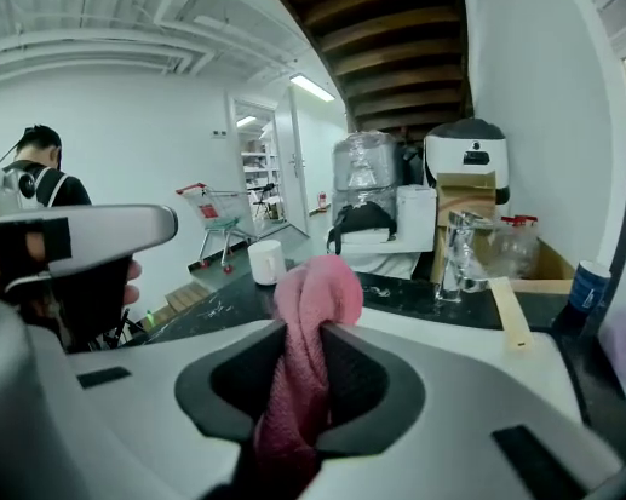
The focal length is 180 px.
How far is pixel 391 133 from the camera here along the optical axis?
188.9 centimetres

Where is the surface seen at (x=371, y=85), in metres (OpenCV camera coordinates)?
(0.592, -1.597, 1.341)

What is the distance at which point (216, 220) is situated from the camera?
1.745 metres

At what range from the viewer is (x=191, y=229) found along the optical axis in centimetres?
173.8

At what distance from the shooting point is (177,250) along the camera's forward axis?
163.0cm

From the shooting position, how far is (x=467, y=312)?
0.917 ft

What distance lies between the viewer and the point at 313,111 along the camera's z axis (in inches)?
127.64

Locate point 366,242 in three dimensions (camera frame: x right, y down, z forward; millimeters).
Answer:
(301, -39, 1013)

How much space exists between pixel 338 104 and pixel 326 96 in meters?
1.340

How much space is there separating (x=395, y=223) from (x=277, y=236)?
1.926m

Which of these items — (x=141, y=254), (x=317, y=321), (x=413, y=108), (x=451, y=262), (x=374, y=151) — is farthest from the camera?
(x=413, y=108)

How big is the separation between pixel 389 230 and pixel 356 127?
5.319 ft

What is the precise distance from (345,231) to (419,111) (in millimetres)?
1820

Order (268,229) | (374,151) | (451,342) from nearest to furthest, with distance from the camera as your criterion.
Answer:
(451,342), (374,151), (268,229)

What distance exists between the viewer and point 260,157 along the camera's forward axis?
4.920 m

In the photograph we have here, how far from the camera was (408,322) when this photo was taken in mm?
297

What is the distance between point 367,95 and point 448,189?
1523 millimetres

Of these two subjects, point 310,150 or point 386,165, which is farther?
point 310,150

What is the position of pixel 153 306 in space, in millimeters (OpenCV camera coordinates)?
(-1595, 615, 1458)

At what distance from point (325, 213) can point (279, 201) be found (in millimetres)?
985

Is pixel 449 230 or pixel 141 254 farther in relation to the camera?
pixel 141 254

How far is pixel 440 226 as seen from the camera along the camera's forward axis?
0.866m

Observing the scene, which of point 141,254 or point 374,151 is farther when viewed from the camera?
point 141,254
